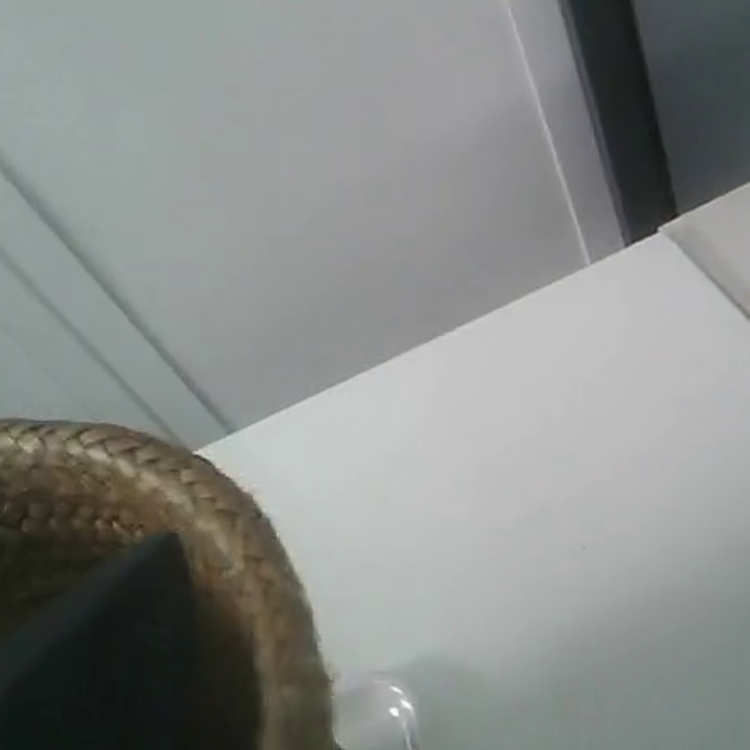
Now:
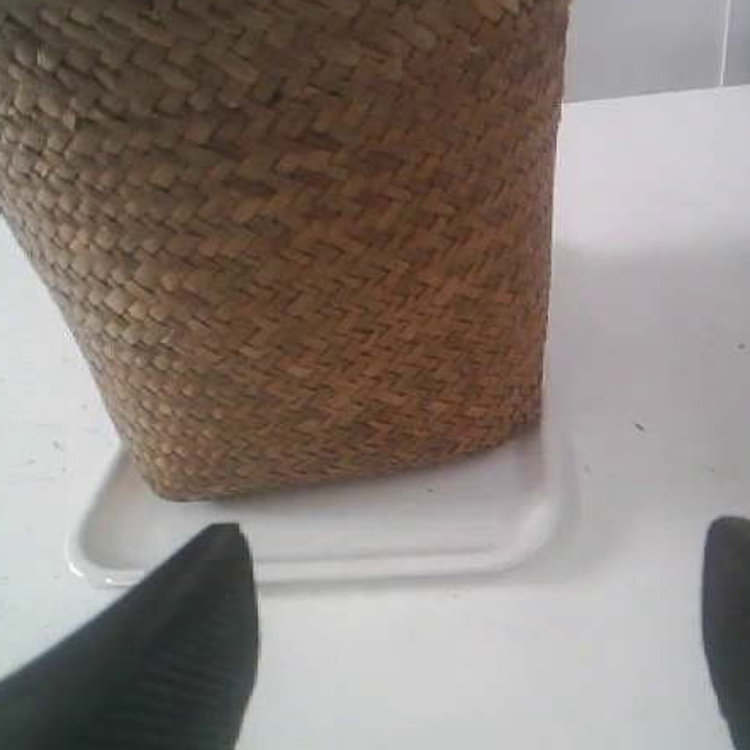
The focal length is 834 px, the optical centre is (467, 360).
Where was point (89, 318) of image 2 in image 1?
out of view
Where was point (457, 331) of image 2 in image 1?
out of view
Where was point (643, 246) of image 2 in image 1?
[527, 650]
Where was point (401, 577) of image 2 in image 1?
out of view
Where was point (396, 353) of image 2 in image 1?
out of view
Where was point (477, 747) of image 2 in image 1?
out of view
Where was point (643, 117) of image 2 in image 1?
[478, 358]
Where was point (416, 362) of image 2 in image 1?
out of view
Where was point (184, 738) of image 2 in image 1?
on the gripper
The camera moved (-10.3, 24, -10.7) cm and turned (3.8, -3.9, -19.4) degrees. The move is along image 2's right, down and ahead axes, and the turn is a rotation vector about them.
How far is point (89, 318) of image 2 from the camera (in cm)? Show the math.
In image 1: out of view, so can't triangulate
Depth ≈ 27.5 cm
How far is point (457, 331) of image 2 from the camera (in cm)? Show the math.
In image 1: out of view, so can't triangulate
Depth ≈ 30.0 cm
